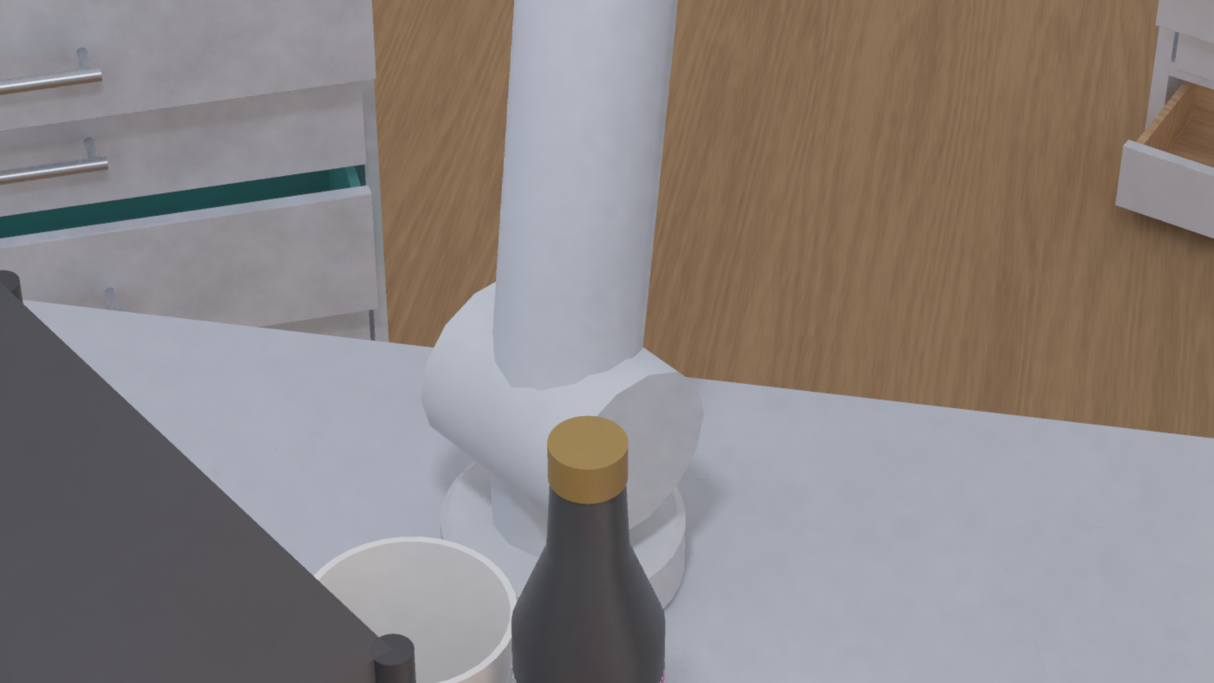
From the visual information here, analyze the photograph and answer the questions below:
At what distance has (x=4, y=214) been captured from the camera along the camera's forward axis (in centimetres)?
233.0

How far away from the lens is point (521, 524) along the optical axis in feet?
4.492

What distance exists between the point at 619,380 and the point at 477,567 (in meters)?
0.104

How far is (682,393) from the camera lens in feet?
4.385

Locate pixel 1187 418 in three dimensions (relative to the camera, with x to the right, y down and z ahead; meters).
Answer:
(0.520, 0.069, 2.765)

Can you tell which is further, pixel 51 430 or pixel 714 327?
pixel 714 327

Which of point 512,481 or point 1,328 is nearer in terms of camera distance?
point 1,328

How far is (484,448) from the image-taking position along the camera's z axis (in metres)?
1.341

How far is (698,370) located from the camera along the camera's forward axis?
2815 millimetres

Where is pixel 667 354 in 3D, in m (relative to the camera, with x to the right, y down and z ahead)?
(0.055, 0.012, 2.833)

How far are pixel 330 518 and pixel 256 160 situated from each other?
0.945 metres

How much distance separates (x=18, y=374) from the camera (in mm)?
1047

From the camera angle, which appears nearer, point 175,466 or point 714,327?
point 175,466

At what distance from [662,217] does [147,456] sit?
1.993 meters

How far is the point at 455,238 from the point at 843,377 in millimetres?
415

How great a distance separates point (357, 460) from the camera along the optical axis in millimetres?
1477

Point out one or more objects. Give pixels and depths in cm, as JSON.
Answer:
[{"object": "bottle", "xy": [588, 572], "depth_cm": 115.9}]

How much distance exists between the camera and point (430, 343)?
9.330 feet
